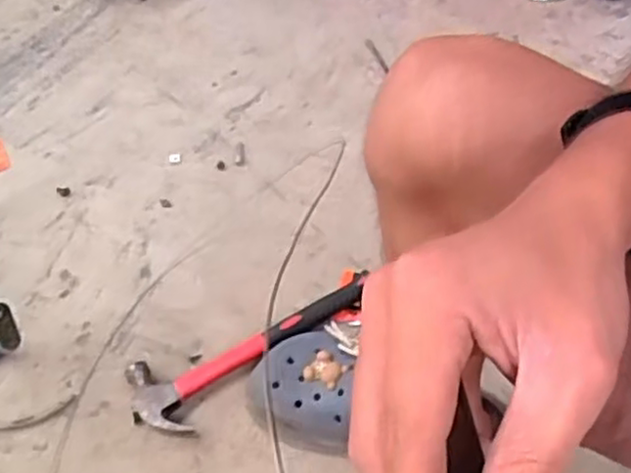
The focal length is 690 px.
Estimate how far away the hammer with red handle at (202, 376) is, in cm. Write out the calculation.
Edges: (132, 397), (359, 306)
Physical size ~ 26.5 cm
Size in the image = sqrt((359 - 132)**2 + (397 - 306)**2) = 245 px
Depth = focal length * physical size / size in the image = 690 * 26.5 / 245 = 74.6 cm
